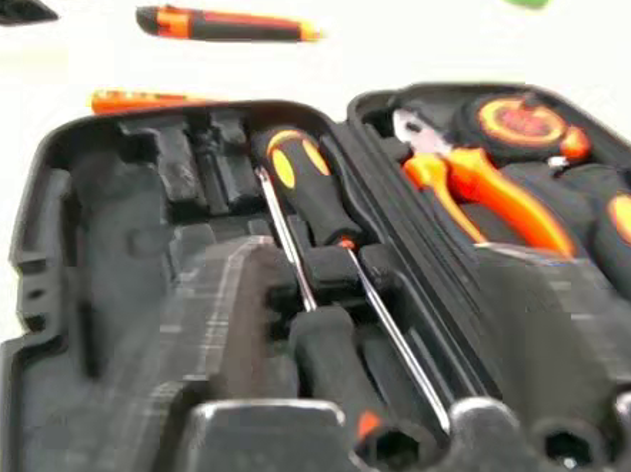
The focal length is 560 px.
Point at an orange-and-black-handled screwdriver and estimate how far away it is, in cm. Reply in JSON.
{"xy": [166, 22], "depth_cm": 41.1}
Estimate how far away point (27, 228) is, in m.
0.214
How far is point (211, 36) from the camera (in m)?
0.420
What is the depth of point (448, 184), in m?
0.267
